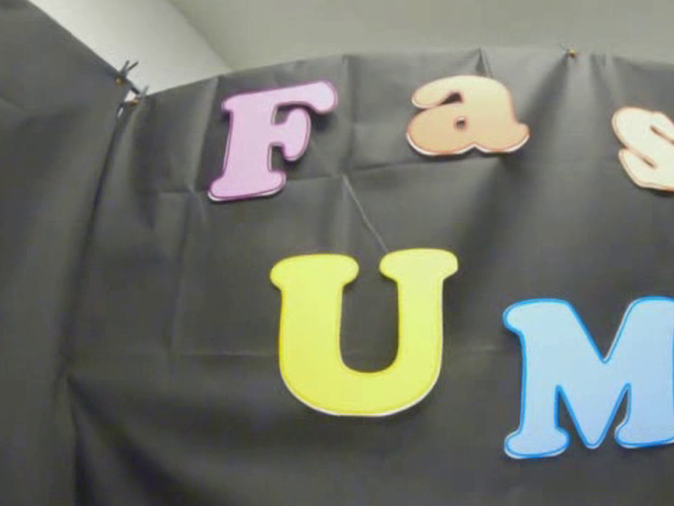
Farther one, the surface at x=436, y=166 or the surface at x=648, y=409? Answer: the surface at x=436, y=166
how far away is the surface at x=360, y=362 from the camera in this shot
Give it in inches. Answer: approx. 29.7 inches
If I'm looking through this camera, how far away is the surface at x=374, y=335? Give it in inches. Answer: approx. 30.3 inches
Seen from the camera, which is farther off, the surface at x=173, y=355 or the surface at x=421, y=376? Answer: the surface at x=173, y=355
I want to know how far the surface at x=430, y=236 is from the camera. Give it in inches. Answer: approx. 32.2 inches
